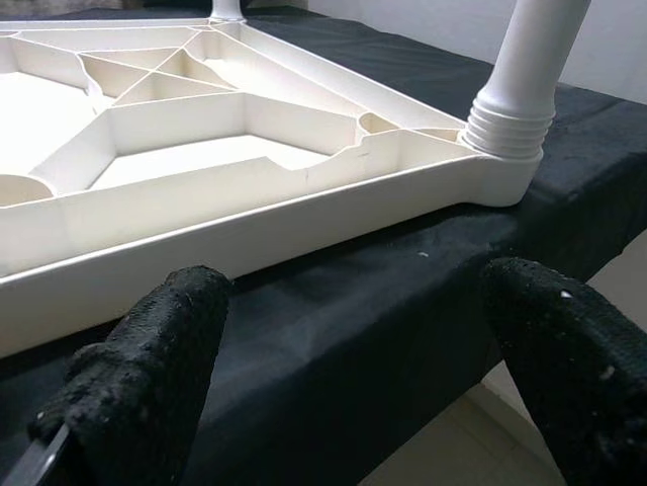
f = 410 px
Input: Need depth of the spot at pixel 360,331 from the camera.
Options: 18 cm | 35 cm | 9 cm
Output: 18 cm
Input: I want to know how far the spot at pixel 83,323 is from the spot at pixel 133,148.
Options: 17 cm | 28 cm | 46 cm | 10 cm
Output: 17 cm
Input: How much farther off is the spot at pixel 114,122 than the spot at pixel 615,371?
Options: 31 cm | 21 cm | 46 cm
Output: 21 cm
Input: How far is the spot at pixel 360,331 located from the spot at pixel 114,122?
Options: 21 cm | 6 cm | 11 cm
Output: 21 cm
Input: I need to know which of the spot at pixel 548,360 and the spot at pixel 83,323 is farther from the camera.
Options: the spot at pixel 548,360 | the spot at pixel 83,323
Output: the spot at pixel 83,323
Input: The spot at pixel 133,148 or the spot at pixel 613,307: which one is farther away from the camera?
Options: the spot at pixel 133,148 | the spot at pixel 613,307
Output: the spot at pixel 133,148
